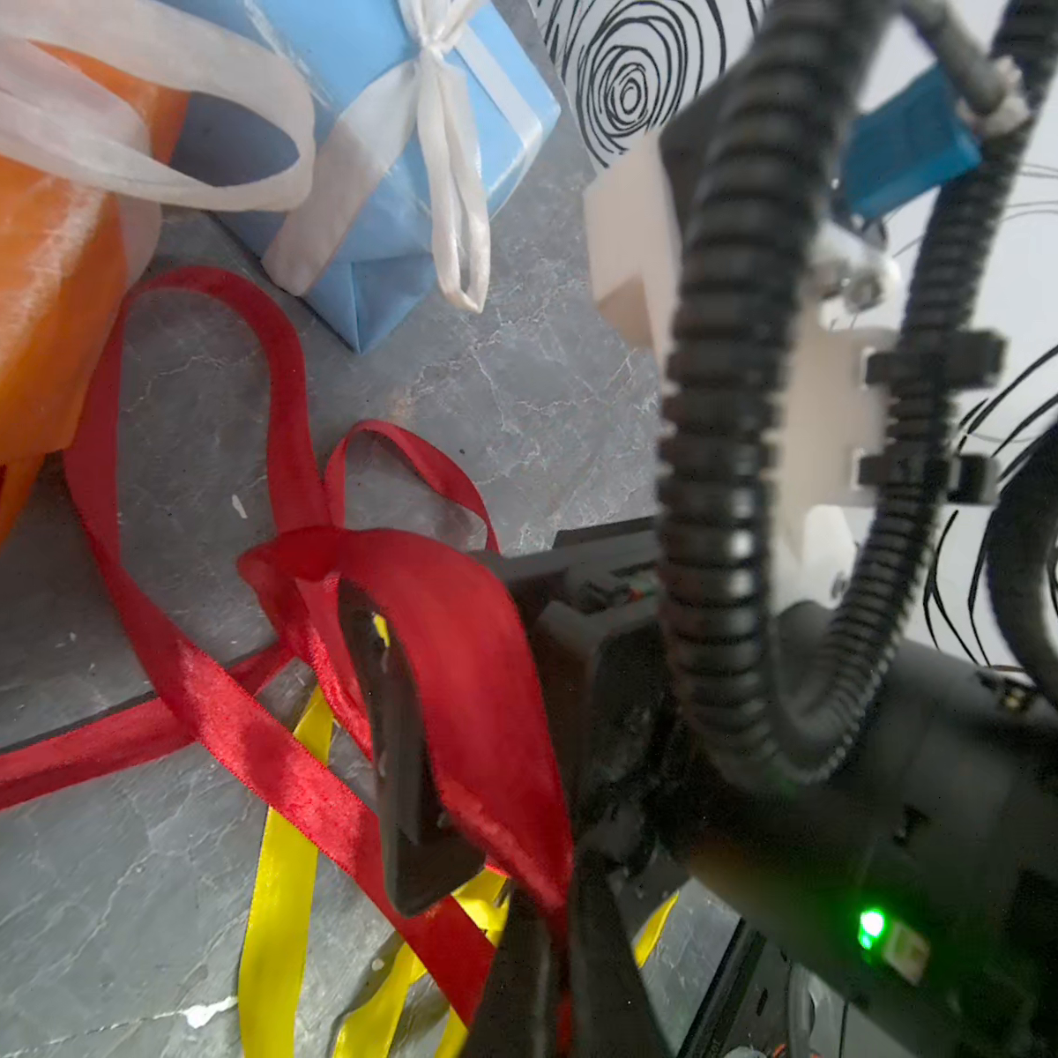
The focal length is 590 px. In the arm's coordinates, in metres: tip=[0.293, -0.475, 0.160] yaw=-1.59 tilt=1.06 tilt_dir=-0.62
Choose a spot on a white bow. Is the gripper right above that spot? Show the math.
White bow: at (450, 165)
Going straight down, the gripper lands at: (450, 849)
Offset right in the image ≈ 0.009 m
Offset up in the image ≈ 0.198 m
Image right, in the arm's axes = (cos(yaw), sin(yaw)) = (cos(-1.59), sin(-1.59)) = (-0.019, -1.000)
Image up, in the arm's axes = (-sin(yaw), cos(yaw)) = (1.000, -0.019)
Move = offset right × image right + offset up × image up = 0.009 × (-0.019, -1.000) + 0.198 × (1.000, -0.019) = (0.198, -0.013) m
Target = tip + move = (0.293, -0.475) + (0.198, -0.013) = (0.491, -0.488) m
Distance to move = √(0.198² + (-0.013)²) = 0.198 m
Lined up (within 0.02 m)? 0.198 ≥ 0.02, so no
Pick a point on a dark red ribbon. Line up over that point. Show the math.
Dark red ribbon: at (230, 716)
Going straight down, the gripper lands at: (450, 849)
Offset right in the image ≈ -0.009 m
Offset up in the image ≈ 0.028 m
Image right, in the arm's axes = (cos(yaw), sin(yaw)) = (cos(-1.59), sin(-1.59)) = (-0.019, -1.000)
Image up, in the arm's axes = (-sin(yaw), cos(yaw)) = (1.000, -0.019)
Move = offset right × image right + offset up × image up = -0.009 × (-0.019, -1.000) + 0.028 × (1.000, -0.019) = (0.028, 0.008) m
Target = tip + move = (0.293, -0.475) + (0.028, 0.008) = (0.321, -0.467) m
Distance to move = √(0.028² + 0.008²) = 0.029 m
Lined up before the move (within 0.02 m)? 0.029 ≥ 0.02, so no
